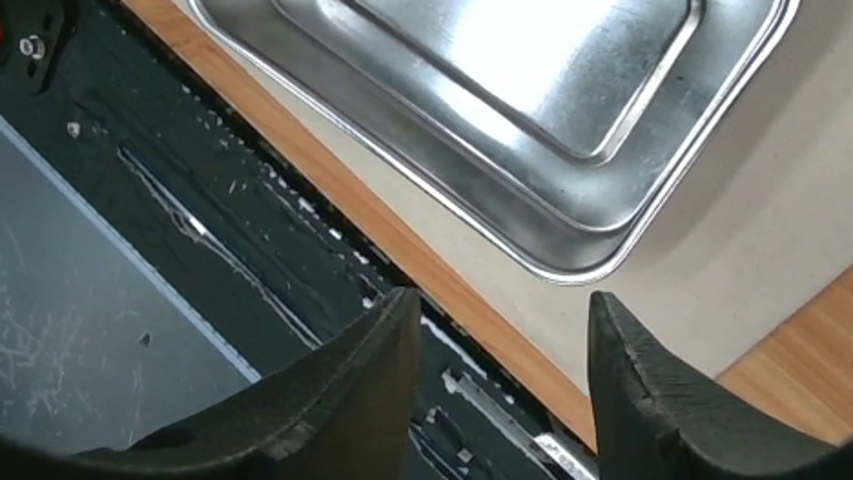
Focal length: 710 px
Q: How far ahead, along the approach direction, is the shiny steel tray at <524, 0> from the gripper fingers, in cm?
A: ~18.9 centimeters
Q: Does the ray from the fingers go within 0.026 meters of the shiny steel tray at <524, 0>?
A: no
